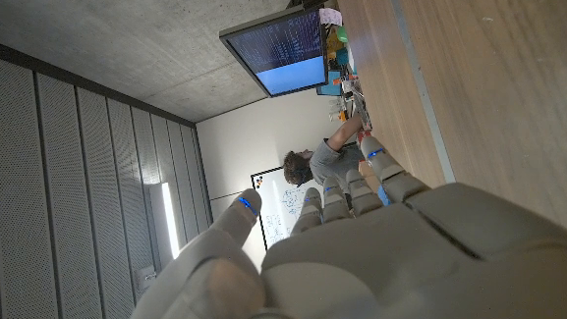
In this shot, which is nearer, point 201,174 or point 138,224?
point 138,224

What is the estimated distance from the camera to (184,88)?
1.895 metres

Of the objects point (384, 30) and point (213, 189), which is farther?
point (213, 189)

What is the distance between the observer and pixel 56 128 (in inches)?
48.52

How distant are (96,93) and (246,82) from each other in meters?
1.132

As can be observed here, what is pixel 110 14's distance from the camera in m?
1.089

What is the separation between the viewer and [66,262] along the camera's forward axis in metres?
1.106

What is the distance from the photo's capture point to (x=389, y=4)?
0.898ft

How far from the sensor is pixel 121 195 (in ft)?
4.915

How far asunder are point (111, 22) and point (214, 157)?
151.7cm

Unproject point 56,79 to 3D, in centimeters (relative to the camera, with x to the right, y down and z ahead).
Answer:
(-137.4, -44.1, 130.4)

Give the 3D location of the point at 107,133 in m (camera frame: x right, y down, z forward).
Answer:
(-1.249, -0.165, 1.525)

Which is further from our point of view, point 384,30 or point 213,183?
point 213,183

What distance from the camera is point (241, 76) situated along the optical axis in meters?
1.929

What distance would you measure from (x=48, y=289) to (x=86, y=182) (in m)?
0.544

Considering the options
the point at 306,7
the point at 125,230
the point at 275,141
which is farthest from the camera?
the point at 275,141

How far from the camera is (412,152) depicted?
1.033 ft

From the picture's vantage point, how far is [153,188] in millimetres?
1741

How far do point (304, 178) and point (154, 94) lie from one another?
1.441 metres

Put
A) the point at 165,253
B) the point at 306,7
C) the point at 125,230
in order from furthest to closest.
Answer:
the point at 165,253 > the point at 125,230 > the point at 306,7

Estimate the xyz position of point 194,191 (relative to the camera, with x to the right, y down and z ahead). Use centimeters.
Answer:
(-94.6, 31.7, 226.9)

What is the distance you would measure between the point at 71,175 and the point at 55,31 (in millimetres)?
697

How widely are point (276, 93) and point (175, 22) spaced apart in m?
0.667
